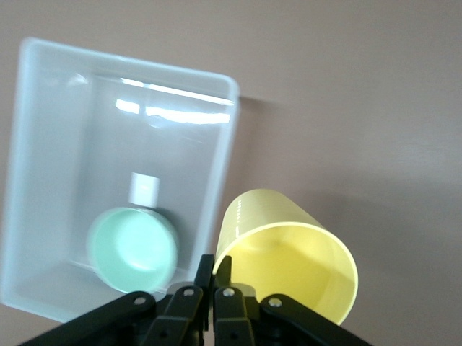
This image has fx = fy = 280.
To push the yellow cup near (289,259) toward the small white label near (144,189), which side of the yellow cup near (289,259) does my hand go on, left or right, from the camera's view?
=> Right
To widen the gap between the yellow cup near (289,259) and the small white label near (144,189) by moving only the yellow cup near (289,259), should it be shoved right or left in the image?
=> Right
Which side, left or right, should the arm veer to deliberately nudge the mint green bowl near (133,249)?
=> Left
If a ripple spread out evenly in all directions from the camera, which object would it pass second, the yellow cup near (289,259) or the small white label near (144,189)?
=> The small white label
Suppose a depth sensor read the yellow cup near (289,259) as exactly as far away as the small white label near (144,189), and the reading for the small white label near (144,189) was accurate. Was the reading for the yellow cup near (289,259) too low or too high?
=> Too high
